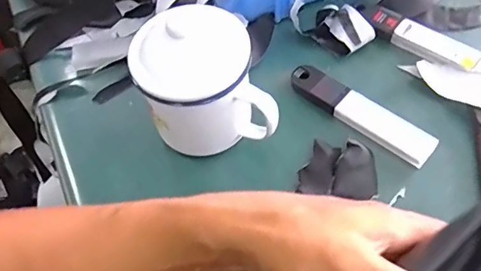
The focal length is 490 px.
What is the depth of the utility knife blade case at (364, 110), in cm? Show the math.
Edge pixels: (292, 72), (430, 155)
Actual span ≈ 13.1 cm
Span in pixels = sqrt((430 - 292)^2 + (155 - 72)^2) = 161 px
Depth = focal length * actual span / span in pixels = 490 * 13.1 / 161 = 39.9 cm
